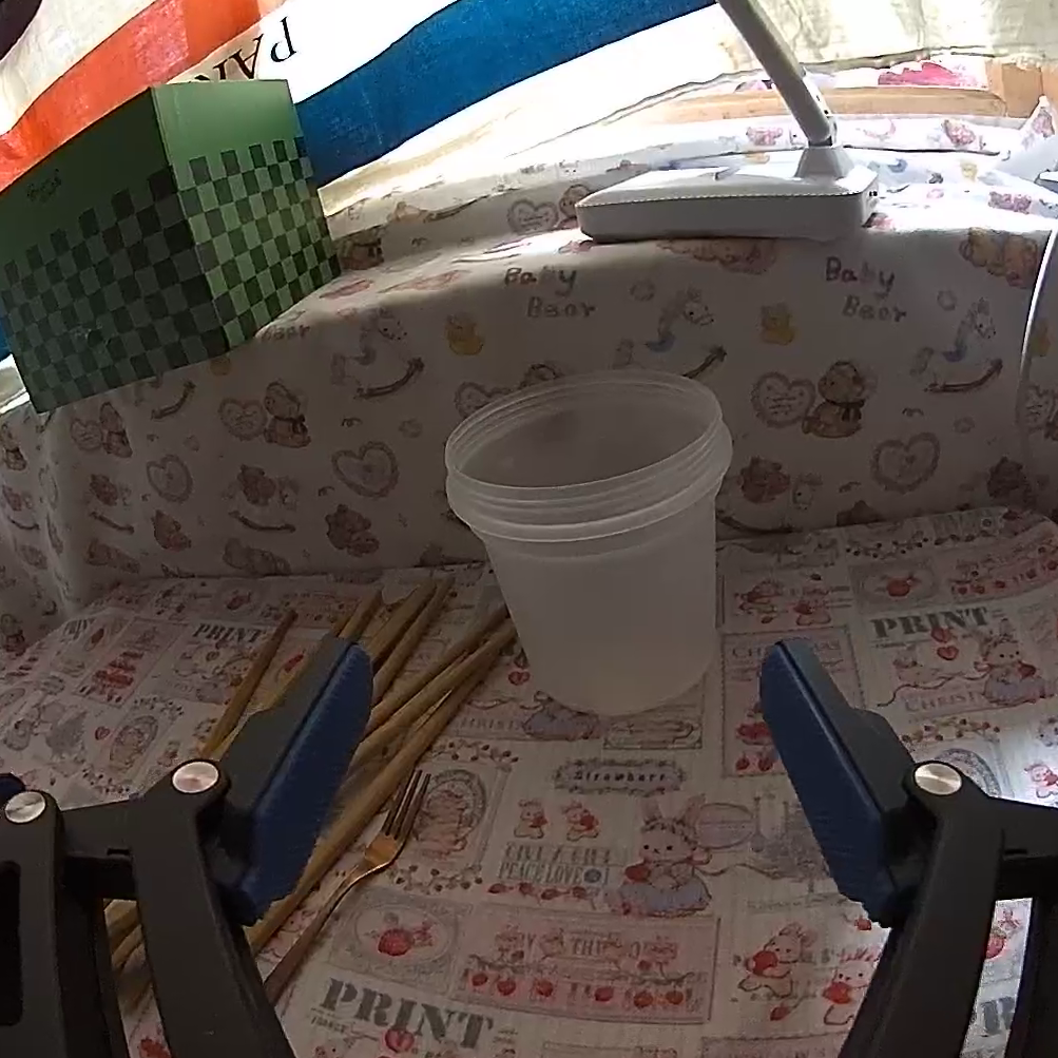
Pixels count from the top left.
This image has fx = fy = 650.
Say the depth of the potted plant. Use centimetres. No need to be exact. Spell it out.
Not in this picture.
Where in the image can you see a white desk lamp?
x=727, y=196
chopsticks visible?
Yep.
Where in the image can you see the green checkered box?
x=167, y=258
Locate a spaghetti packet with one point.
Can't see any spaghetti packet.
